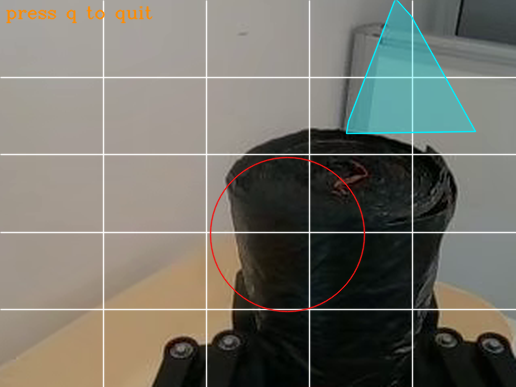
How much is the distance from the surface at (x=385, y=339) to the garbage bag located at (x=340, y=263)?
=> 0.025 metres
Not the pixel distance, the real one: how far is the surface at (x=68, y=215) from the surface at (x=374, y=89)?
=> 0.416 metres
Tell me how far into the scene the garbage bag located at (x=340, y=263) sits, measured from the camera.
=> 0.130 metres
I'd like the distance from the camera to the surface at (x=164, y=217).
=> 0.551 metres
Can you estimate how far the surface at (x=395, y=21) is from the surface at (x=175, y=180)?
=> 0.437 metres
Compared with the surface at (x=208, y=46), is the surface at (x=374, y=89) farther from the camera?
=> yes
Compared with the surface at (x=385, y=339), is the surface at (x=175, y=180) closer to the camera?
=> no
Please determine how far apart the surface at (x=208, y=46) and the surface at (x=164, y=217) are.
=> 0.147 metres
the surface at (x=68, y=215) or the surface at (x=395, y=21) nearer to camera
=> the surface at (x=68, y=215)
